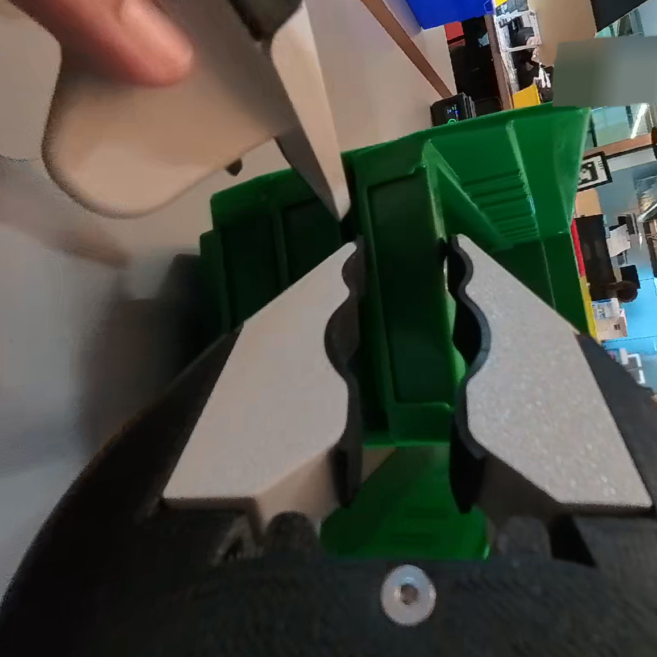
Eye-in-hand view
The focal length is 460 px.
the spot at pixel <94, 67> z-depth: 8cm
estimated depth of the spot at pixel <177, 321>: 21cm
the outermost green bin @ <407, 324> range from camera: 14cm
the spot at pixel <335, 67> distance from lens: 36cm
